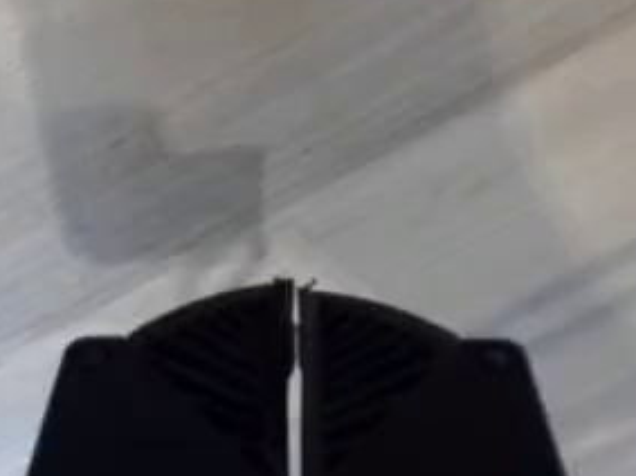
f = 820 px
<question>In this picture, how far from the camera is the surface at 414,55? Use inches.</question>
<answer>8.4 in</answer>
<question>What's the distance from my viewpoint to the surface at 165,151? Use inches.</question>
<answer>8.3 in</answer>
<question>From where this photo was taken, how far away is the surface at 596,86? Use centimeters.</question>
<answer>23.5 cm</answer>
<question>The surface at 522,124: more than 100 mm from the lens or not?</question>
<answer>yes</answer>
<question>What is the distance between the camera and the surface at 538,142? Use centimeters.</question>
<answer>24.2 cm</answer>
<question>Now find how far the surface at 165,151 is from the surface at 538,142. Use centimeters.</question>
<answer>10.8 cm</answer>
